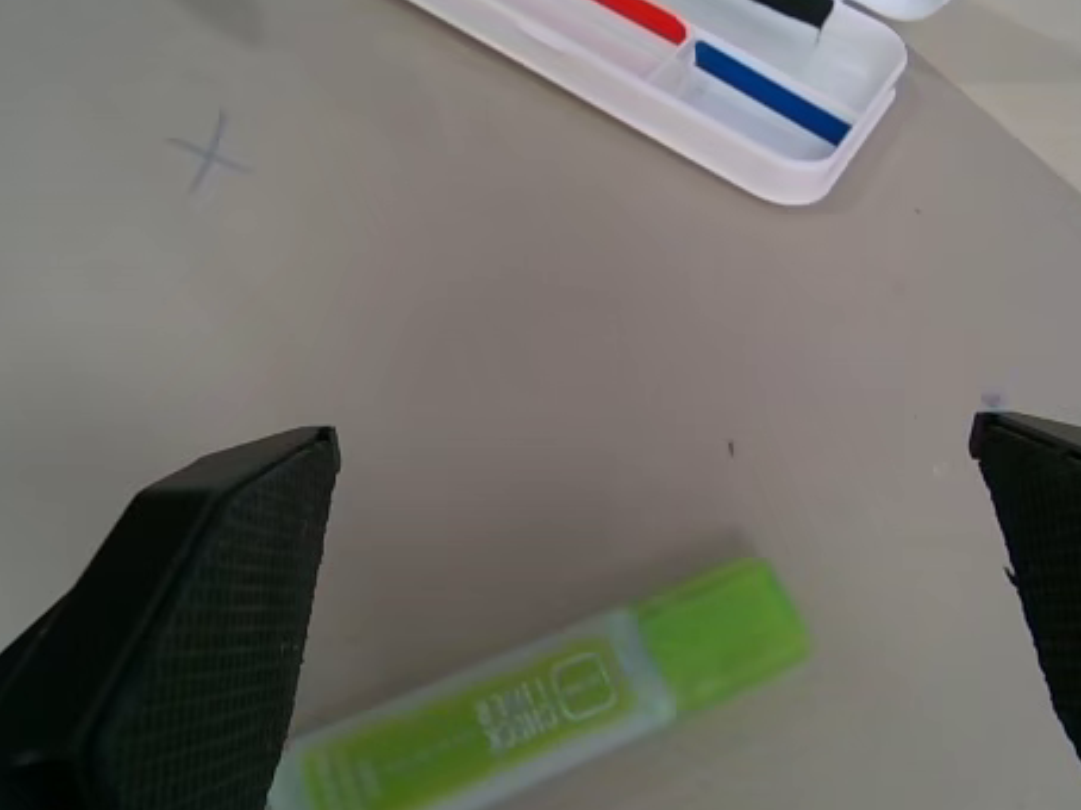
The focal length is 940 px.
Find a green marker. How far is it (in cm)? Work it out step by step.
Pixel: (365, 784)
Endpoints: (505, 656), (556, 772)
Apparent size = √((556 − 505)² + (772 − 656)²) = 127 px
Real size ≈ 2.5 cm
Distance = focal length × real size / apparent size = 940 × 2.5 / 127 = 18.5 cm
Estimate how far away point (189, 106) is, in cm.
27.2
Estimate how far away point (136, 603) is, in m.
0.065
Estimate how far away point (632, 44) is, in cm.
31.0
